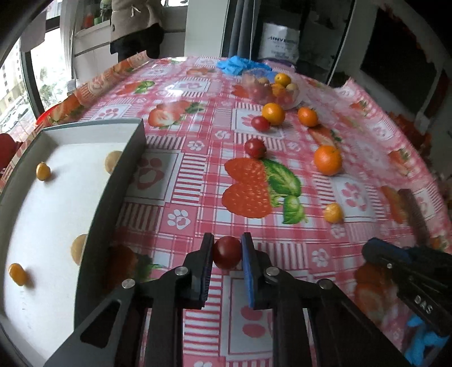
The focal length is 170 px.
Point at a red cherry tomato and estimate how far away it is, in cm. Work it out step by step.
Location: (226, 251)
Opposite edges: (227, 235), (227, 270)
Size in pixels = 270 - 235 = 35 px
True size: about 2.3 cm
Distance from the camera = focal length * true size / size in pixels = 170 * 2.3 / 35 = 11.2 cm
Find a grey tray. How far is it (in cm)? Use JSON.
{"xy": [112, 180], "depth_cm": 12.1}
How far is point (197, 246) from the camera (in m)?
0.13
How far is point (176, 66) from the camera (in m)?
0.41
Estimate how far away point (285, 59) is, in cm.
98.9
